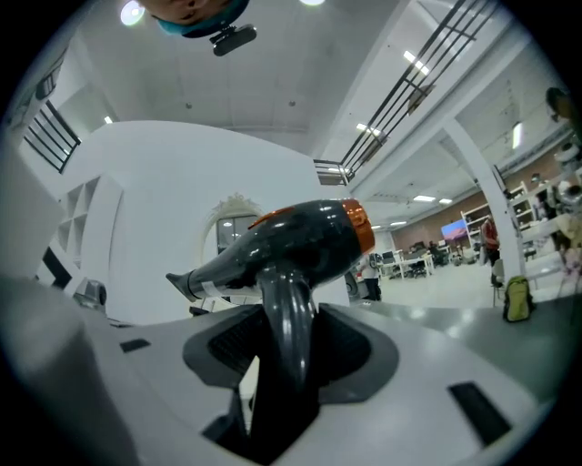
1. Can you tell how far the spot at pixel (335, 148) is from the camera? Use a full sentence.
The distance between the lens and the spot at pixel (335, 148) is 162in.
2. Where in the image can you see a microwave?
I can't find the microwave in this picture.
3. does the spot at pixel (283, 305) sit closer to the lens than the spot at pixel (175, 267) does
yes
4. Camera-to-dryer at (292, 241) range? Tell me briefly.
The depth of the dryer at (292, 241) is 4in.
